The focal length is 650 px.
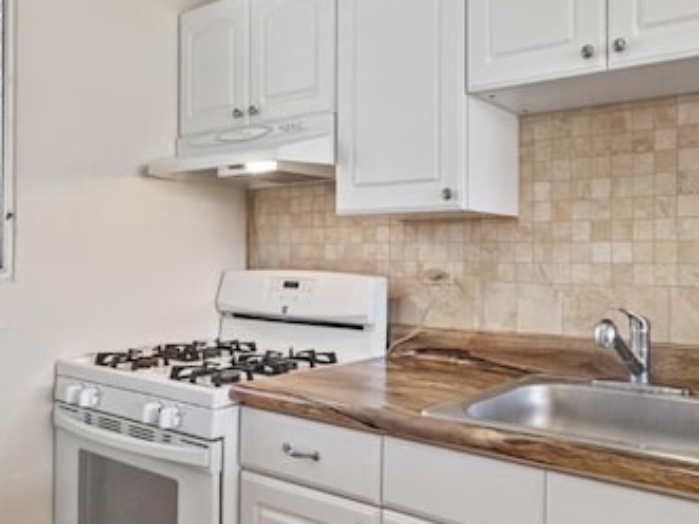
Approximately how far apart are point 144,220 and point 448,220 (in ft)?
3.31

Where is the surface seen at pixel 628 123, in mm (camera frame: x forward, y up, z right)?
(1666, 377, 755)

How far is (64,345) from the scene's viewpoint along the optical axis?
7.07 feet

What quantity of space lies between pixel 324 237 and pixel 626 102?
1162 millimetres

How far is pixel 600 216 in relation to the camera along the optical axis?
171cm

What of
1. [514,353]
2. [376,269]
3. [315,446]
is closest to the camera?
[315,446]

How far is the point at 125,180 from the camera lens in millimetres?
2296

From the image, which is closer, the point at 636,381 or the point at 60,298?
the point at 636,381

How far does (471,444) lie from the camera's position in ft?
4.06

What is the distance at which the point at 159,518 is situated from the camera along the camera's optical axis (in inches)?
71.6

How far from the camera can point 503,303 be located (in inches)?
76.0

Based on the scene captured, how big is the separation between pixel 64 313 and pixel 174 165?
1.77 feet

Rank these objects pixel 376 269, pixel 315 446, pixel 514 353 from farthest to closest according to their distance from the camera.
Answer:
pixel 376 269 → pixel 514 353 → pixel 315 446

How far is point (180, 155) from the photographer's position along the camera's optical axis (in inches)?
95.4

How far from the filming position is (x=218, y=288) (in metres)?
2.55

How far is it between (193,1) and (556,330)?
67.7 inches

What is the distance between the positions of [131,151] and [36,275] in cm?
49

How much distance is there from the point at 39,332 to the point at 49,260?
208mm

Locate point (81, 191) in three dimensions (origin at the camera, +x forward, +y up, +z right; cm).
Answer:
(219, 22, -79)

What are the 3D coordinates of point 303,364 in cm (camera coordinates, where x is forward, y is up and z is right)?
(198, -30, -12)

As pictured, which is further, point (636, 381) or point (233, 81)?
point (233, 81)

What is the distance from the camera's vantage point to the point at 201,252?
8.20 ft

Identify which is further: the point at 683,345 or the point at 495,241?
the point at 495,241
